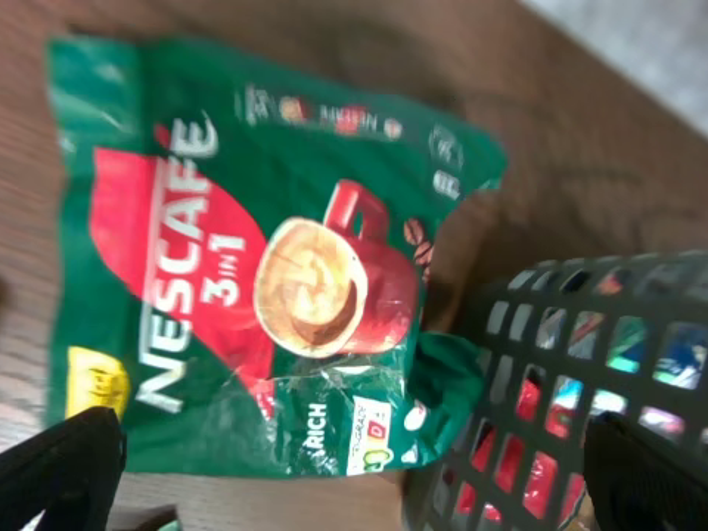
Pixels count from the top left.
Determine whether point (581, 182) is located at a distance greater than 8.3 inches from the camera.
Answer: Yes
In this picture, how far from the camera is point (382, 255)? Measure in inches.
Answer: 7.6 inches
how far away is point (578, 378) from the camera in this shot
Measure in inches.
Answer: 8.4 inches
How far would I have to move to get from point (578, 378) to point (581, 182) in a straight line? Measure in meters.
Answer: 0.214 meters
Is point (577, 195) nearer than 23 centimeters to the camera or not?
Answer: No
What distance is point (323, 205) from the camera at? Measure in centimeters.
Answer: 19.7 centimeters
